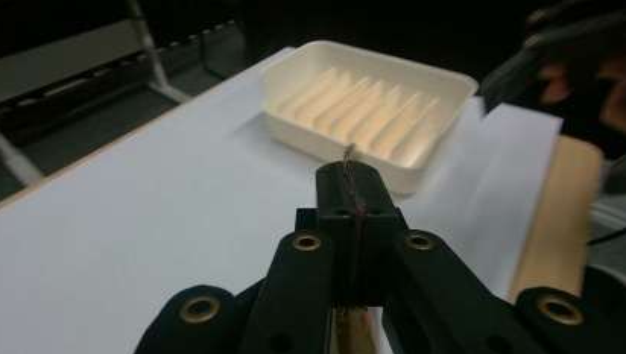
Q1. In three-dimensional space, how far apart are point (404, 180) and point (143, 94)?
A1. 187.5 centimeters.

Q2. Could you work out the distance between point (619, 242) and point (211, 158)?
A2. 130.2 centimeters.

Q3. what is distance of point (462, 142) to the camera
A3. 44.4 centimeters.

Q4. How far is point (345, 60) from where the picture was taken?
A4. 46.3 centimeters.

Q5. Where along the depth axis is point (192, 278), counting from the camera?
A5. 30.7 centimeters.

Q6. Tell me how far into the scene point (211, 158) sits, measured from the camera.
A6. 43.5 centimeters.

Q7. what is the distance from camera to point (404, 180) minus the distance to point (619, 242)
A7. -70.4 centimeters.

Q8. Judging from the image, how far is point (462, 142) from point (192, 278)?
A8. 37.2 centimeters.

